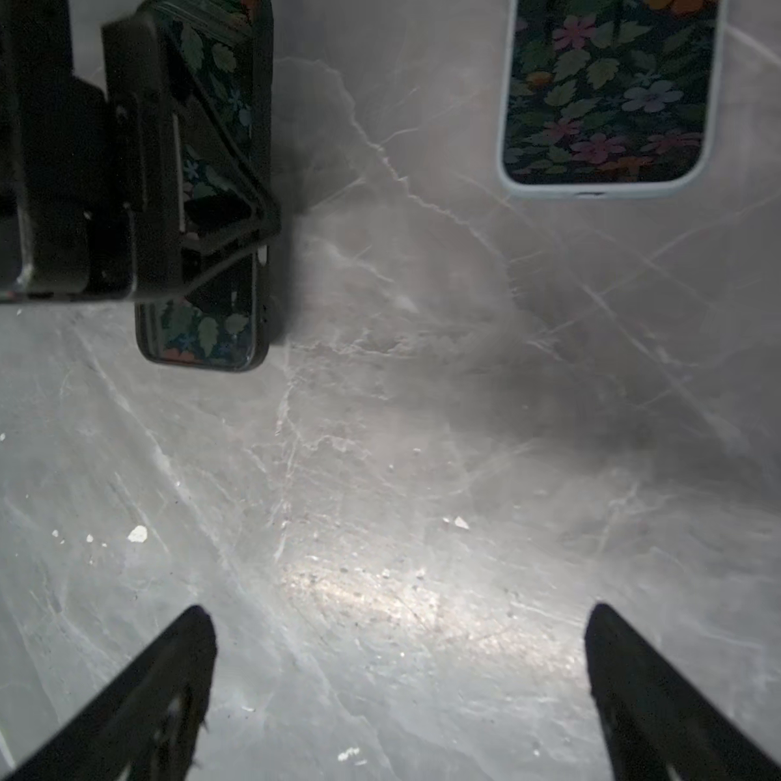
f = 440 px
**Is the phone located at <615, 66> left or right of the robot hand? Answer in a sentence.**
Relative to the end effector, the phone located at <615, 66> falls on the right.

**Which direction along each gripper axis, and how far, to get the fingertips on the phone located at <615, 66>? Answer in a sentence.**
The TCP reaches the phone located at <615, 66> after a tool-frame translation of 0.084 m right, 0.111 m up and 0.131 m forward.

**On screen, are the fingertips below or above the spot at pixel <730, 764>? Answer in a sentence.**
In the picture, the fingertips are above the spot at pixel <730, 764>.

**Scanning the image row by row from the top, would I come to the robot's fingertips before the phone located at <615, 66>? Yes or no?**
No.

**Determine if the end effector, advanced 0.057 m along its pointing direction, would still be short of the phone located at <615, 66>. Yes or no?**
Yes.

